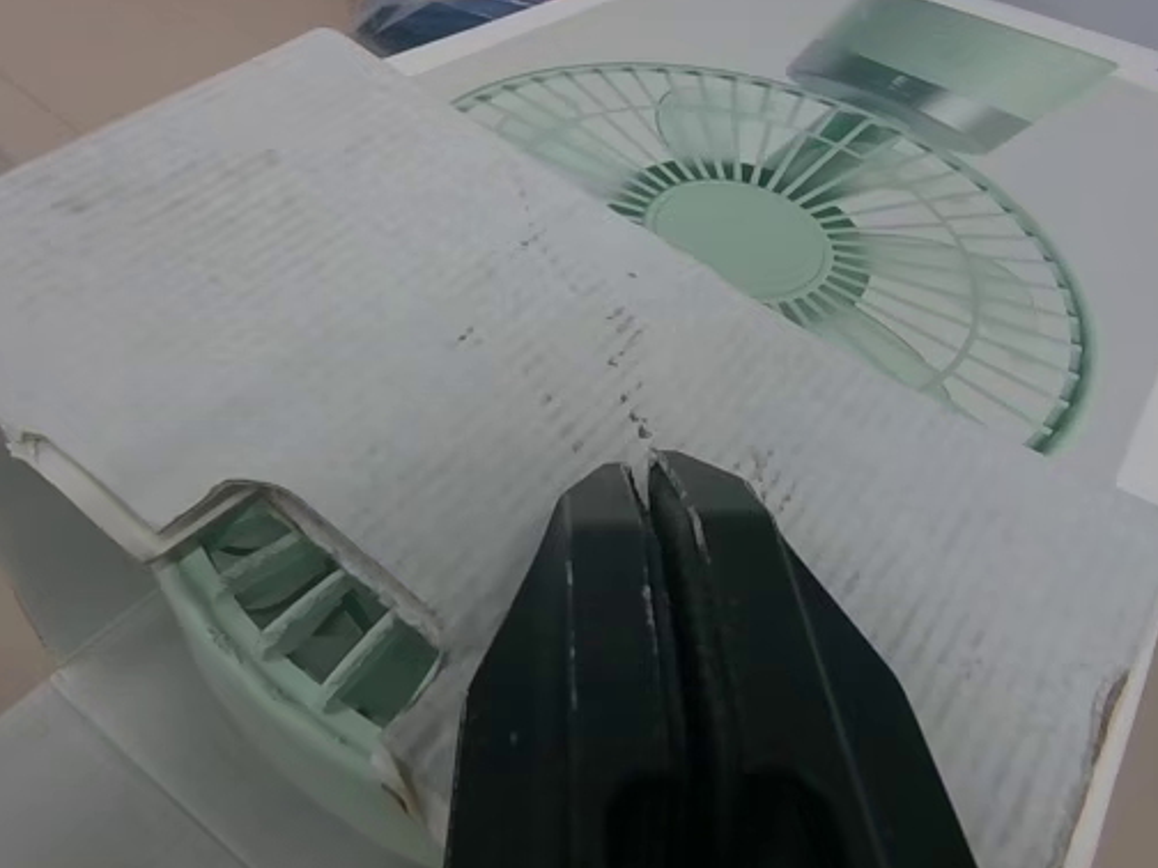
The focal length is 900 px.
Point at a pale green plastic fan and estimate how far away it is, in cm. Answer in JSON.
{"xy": [832, 217], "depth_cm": 14.7}
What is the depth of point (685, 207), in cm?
14.5
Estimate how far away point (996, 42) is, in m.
0.202
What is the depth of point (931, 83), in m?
0.184
